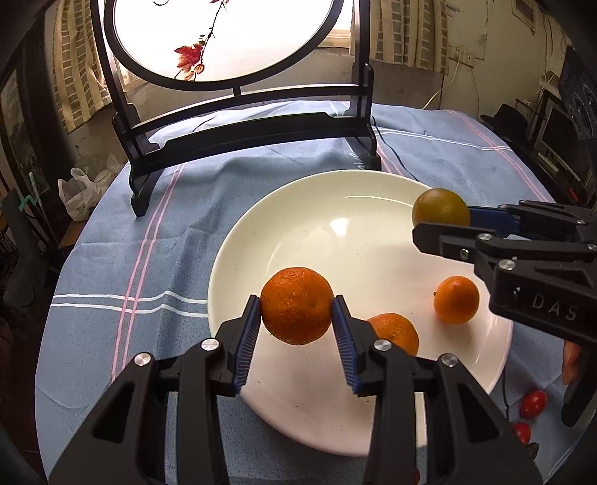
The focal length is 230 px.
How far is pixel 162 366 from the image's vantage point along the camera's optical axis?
0.068 metres

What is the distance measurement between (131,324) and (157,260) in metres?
0.074

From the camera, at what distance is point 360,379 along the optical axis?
0.065m

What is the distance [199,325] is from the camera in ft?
0.559

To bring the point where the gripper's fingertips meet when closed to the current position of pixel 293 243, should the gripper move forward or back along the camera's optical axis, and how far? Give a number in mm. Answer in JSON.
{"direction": "forward", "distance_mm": 80}

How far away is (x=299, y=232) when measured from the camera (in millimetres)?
217

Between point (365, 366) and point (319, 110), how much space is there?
0.478 m

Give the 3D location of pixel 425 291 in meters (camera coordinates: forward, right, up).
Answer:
(0.173, 0.112, -0.040)

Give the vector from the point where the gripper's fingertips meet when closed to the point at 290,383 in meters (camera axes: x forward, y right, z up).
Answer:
(0.005, -0.003, -0.059)

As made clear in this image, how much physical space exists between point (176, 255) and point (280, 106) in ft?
1.304

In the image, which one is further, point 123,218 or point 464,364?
point 123,218

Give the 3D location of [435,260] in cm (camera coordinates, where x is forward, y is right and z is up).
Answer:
(19.0, 13.3, -1.5)

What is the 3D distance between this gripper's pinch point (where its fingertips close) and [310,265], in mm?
69

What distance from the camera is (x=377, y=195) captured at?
9.15 inches

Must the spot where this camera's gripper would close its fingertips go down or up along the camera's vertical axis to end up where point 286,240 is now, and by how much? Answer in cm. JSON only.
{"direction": "up", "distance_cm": 3.9}

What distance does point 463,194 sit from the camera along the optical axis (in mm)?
257

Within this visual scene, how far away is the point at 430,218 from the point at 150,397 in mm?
154

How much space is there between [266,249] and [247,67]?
0.227 m

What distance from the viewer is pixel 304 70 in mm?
739

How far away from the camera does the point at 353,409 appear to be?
12.1 centimetres

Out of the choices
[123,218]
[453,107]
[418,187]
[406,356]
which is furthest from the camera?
[453,107]

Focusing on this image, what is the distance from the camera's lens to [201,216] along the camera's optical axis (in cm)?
23.9

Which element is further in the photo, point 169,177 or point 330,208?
point 169,177

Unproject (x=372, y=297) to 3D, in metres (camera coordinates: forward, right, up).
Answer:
(0.175, 0.063, -0.043)

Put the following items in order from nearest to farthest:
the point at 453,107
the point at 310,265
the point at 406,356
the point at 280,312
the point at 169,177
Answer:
the point at 406,356 < the point at 280,312 < the point at 310,265 < the point at 169,177 < the point at 453,107

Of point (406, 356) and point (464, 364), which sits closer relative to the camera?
point (406, 356)

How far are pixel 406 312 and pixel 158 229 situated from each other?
10.92 inches
